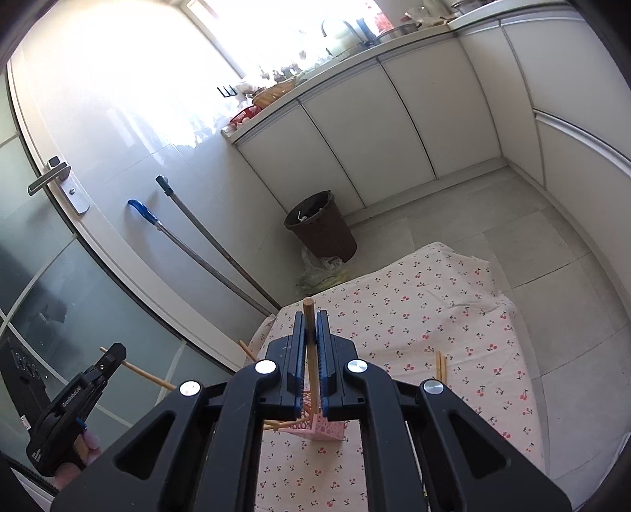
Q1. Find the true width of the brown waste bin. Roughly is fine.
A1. Roughly 208 millimetres.

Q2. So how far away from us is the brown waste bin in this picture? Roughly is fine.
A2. Roughly 1032 millimetres.

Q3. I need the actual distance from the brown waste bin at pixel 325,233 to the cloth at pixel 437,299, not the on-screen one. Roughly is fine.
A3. Roughly 666 millimetres.

